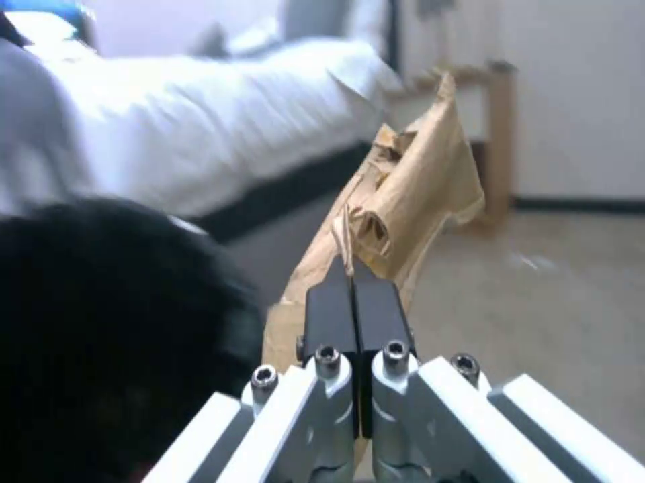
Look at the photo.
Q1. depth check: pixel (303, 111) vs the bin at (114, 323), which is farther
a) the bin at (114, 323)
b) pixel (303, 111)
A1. b

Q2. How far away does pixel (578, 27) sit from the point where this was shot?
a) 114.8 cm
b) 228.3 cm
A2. a

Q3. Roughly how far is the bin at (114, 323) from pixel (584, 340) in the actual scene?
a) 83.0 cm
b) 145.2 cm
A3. a

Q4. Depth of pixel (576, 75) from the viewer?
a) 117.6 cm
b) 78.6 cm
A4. a

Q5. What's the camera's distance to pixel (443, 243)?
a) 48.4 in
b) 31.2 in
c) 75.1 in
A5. a

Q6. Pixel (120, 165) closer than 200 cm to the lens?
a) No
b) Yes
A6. b

